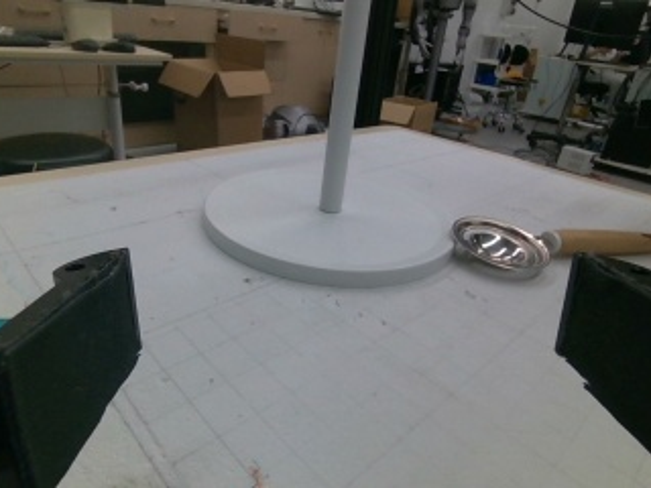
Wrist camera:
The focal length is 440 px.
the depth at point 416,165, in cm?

60.4 centimetres

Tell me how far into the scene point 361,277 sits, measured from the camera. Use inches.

11.6 inches

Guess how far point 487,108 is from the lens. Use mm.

3587 millimetres

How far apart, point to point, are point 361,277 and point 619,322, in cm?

21.3 centimetres

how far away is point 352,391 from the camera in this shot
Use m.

0.211 metres

